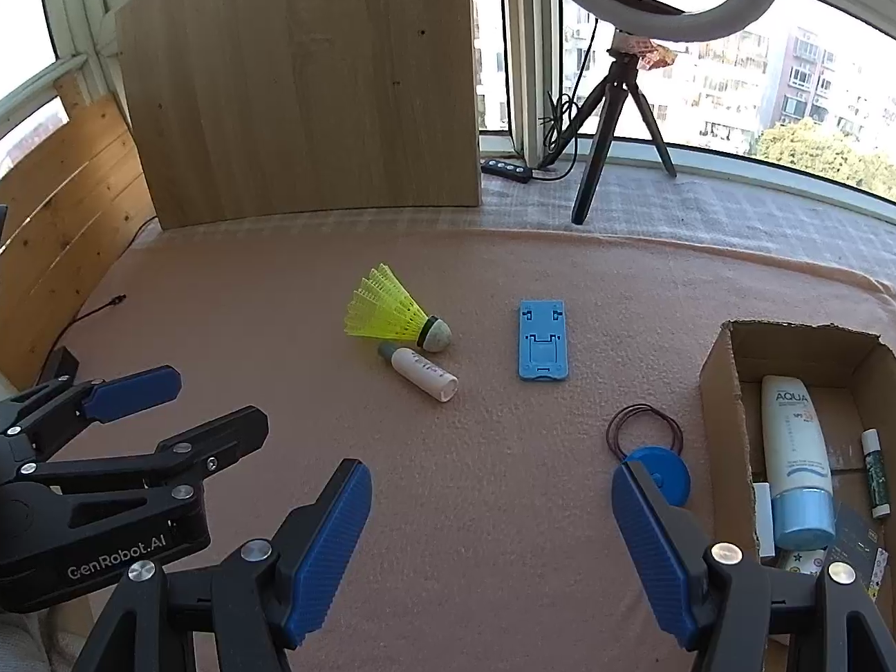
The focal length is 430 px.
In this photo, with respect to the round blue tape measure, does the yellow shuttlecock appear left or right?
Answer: left
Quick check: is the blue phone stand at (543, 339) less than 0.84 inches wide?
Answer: no
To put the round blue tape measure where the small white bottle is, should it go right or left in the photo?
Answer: left
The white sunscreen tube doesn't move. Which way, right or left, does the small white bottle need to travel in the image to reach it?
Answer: right
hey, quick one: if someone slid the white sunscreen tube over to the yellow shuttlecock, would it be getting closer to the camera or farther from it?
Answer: farther
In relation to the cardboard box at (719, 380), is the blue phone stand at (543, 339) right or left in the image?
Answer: left
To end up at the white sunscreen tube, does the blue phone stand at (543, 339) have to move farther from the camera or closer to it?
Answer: closer
